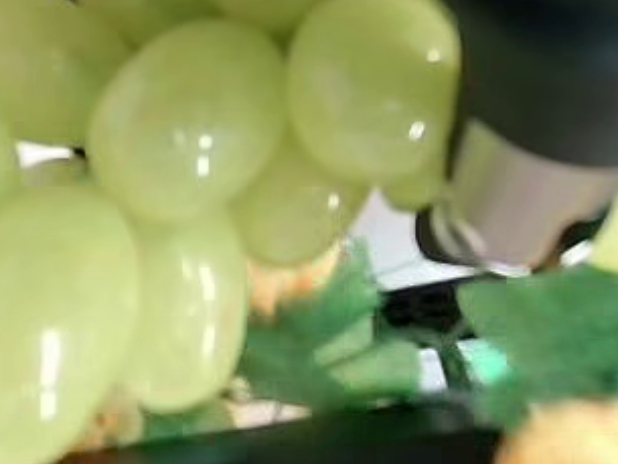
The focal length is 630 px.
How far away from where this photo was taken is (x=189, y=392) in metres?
0.094

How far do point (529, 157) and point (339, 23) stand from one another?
0.101 ft

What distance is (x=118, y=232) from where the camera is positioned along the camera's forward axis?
8.1cm

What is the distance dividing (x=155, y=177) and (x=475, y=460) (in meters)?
0.088

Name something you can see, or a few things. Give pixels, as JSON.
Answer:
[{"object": "grapes", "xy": [189, 122]}]

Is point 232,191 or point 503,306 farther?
point 503,306

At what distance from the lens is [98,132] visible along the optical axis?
0.267ft

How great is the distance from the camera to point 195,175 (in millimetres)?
80

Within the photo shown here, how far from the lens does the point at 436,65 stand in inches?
3.18

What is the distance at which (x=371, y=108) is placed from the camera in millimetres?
81

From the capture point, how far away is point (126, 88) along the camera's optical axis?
0.263 ft

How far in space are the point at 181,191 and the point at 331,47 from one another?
27mm

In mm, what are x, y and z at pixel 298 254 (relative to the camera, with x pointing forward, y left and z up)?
(102, 2, -3)

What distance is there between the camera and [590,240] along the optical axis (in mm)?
91

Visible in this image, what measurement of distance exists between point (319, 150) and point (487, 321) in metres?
0.072

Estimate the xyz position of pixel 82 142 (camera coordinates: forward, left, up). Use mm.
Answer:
(92, 34, 13)

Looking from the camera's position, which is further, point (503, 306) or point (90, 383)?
point (503, 306)
